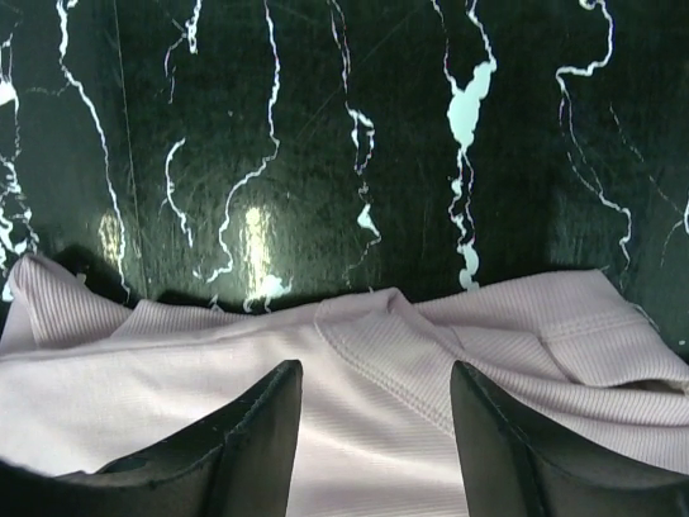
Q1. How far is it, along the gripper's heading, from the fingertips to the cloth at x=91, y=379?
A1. 14 millimetres

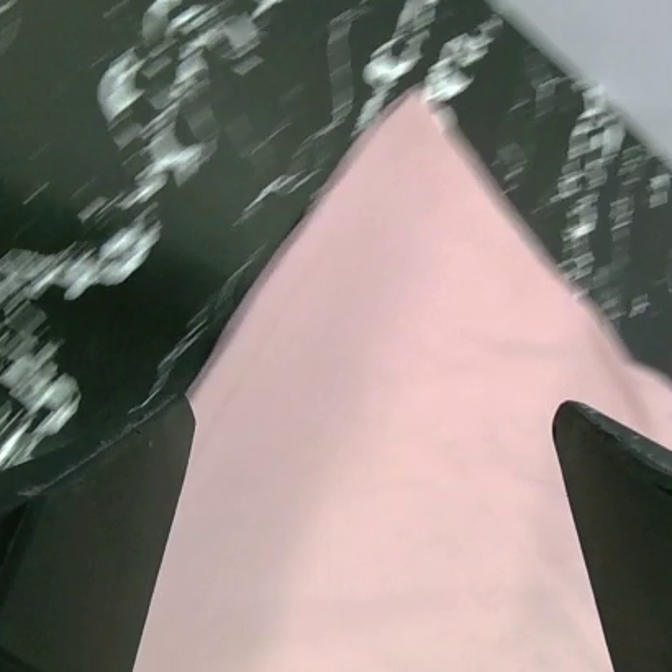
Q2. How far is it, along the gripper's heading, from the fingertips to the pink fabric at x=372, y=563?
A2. 49 millimetres

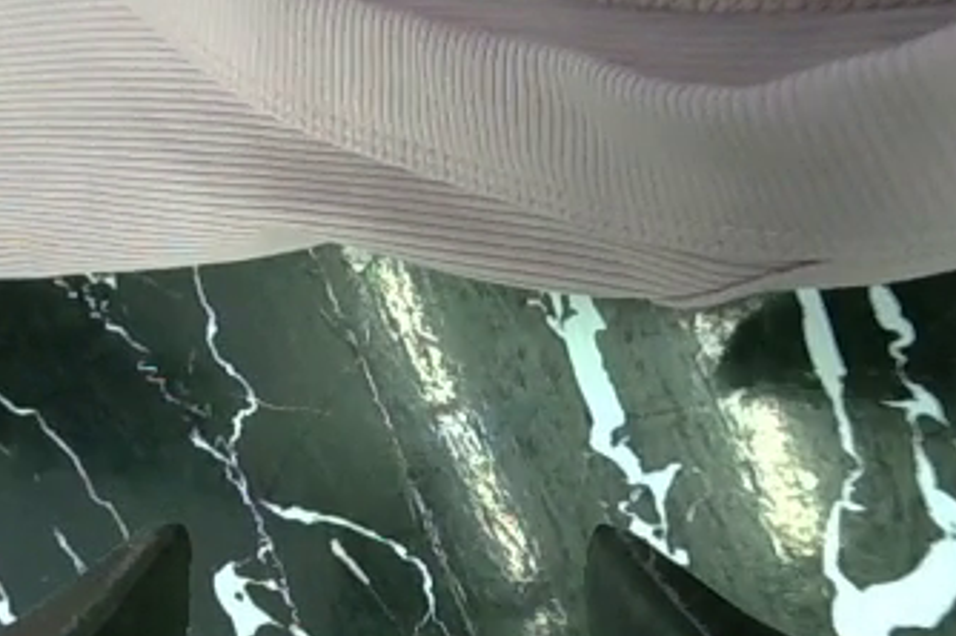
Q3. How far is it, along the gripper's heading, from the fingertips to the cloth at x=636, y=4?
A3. 51 millimetres

